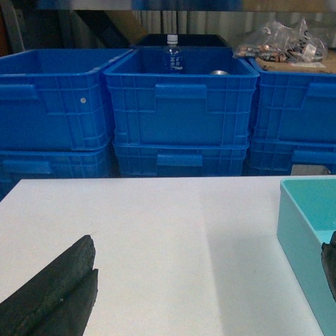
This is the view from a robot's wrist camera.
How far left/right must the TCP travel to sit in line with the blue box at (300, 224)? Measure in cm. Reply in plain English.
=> Laterally, the blue box at (300, 224) lies away from the gripper tips by 13.2 cm right.
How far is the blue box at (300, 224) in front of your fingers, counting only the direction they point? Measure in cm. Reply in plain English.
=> The gripper's remaining advance to be level with the blue box at (300, 224) is 19.6 cm.
